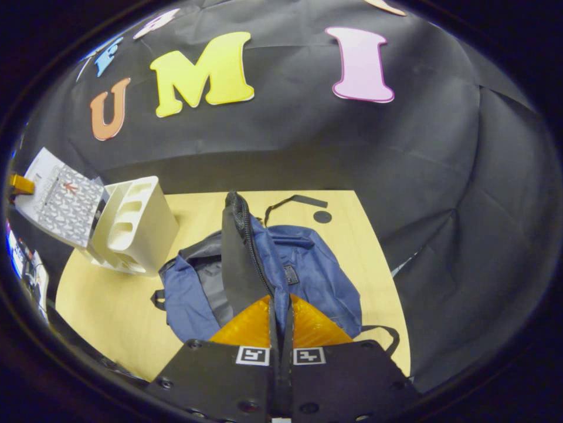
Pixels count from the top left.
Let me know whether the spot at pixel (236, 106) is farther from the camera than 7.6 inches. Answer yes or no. yes
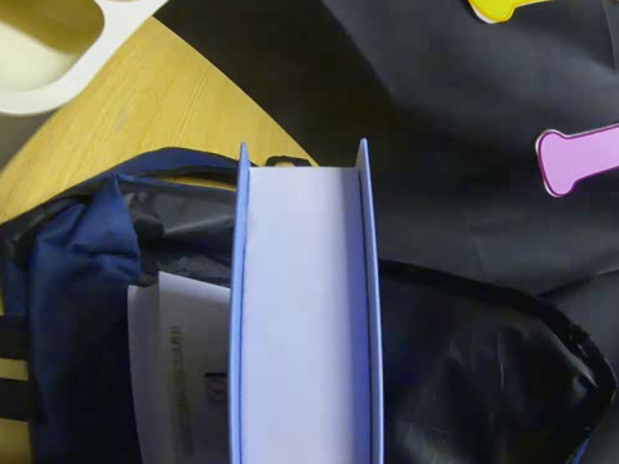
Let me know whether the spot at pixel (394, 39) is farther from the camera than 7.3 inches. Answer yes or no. yes
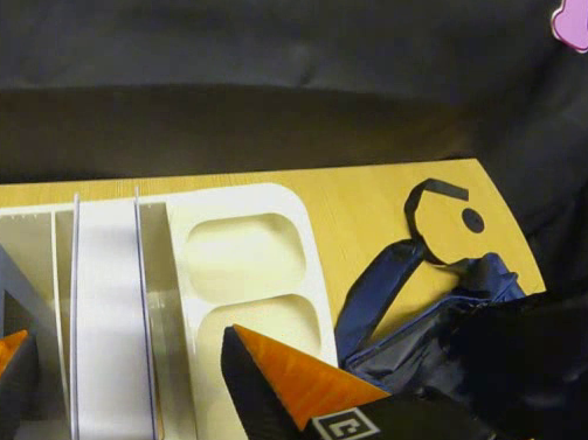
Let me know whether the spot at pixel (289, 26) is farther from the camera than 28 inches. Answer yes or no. no
